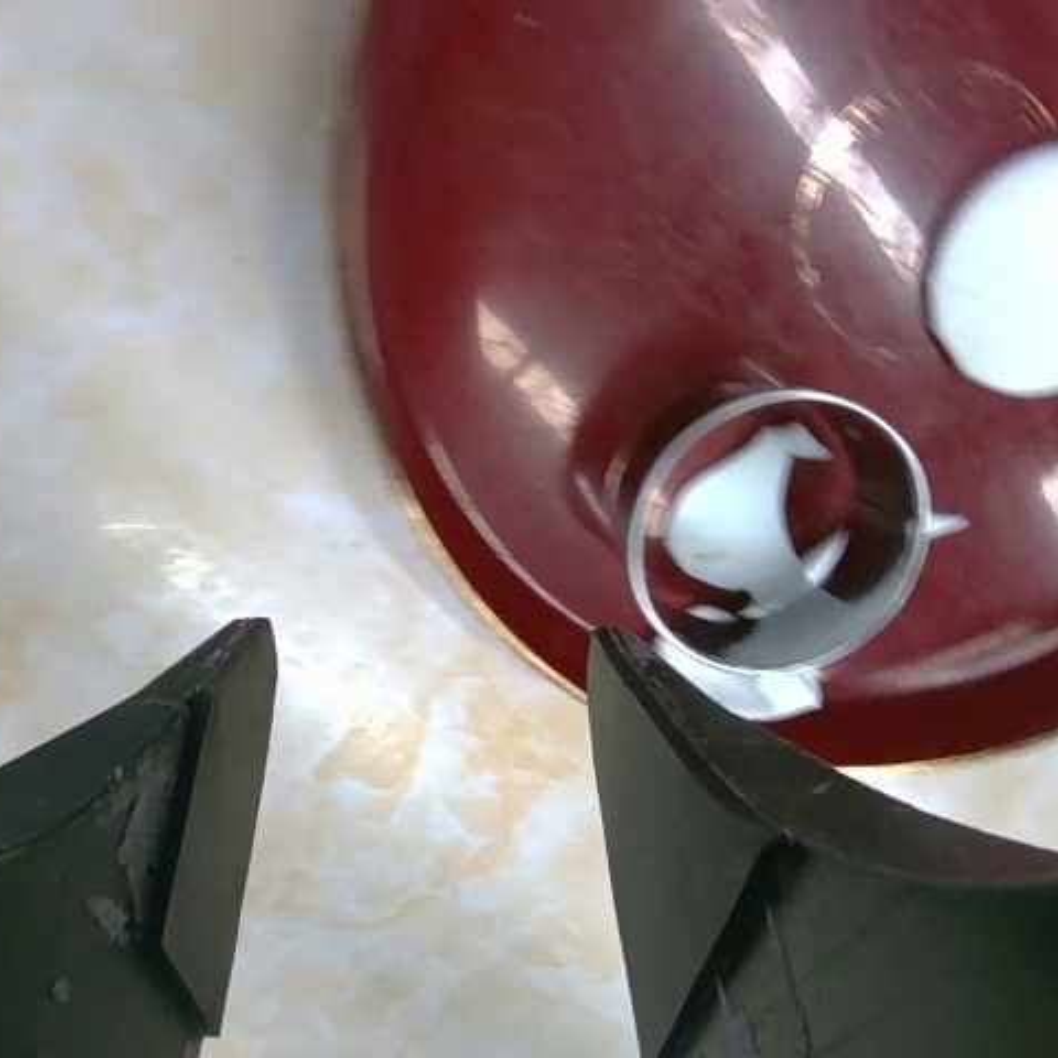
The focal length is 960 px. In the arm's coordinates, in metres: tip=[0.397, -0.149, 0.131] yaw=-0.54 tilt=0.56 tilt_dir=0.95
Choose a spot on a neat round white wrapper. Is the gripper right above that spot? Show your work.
Neat round white wrapper: pixel (1048, 274)
Spot straight below the gripper: (406, 485)
Gap right in the image: about 0.165 m
Gap up in the image: about 0.052 m
Image right, in the arm's axes = (cos(yaw), sin(yaw)) = (cos(-0.54), sin(-0.54)) = (0.858, -0.514)
Image up, in the arm's axes = (-sin(yaw), cos(yaw)) = (0.514, 0.858)
Move = gap right * image right + gap up * image up = 0.165 * (0.858, -0.514) + 0.052 * (0.514, 0.858) = (0.168, -0.040) m
Goal = tip + move = (0.397, -0.149) + (0.168, -0.040) = (0.565, -0.189) m
Length of the move = sqrt(0.168^2 + (-0.040)^2) = 0.173 m
Lined up (within 0.02 m)? 0.173 >= 0.02, so no
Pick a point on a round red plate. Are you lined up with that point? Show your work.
Round red plate: pixel (657, 175)
Spot straight below the gripper: (406, 485)
Gap right in the image: about 0.062 m
Gap up in the image: about 0.076 m
Image right, in the arm's axes = (cos(yaw), sin(yaw)) = (cos(-0.54), sin(-0.54)) = (0.858, -0.514)
Image up, in the arm's axes = (-sin(yaw), cos(yaw)) = (0.514, 0.858)
Move = gap right * image right + gap up * image up = 0.062 * (0.858, -0.514) + 0.076 * (0.514, 0.858) = (0.092, 0.033) m
Goal = tip + move = (0.397, -0.149) + (0.092, 0.033) = (0.489, -0.116) m
Length of the move = sqrt(0.092^2 + 0.033^2) = 0.098 m
Lined up (within 0.02 m)? 0.098 >= 0.02, so no
